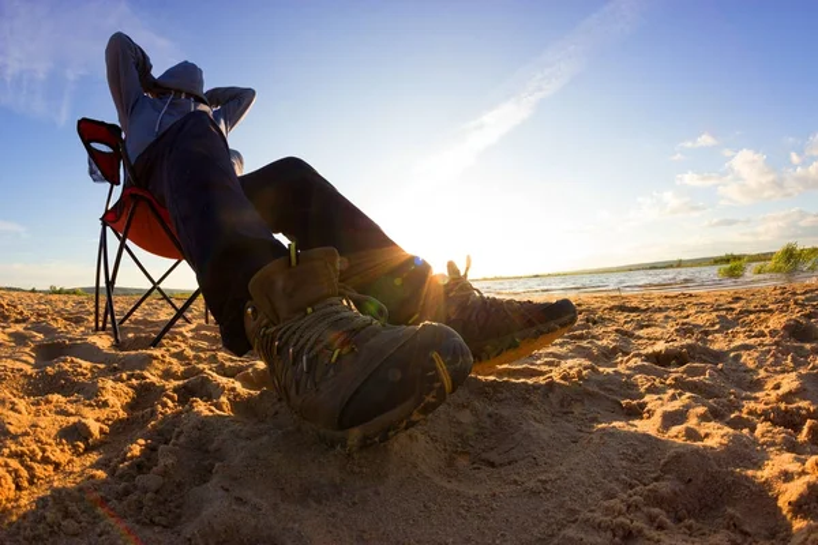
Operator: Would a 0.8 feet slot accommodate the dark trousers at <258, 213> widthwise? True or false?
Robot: false
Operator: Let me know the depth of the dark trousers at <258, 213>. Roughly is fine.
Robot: 4 feet
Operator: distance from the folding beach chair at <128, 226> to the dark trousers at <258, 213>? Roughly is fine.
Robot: 3 feet
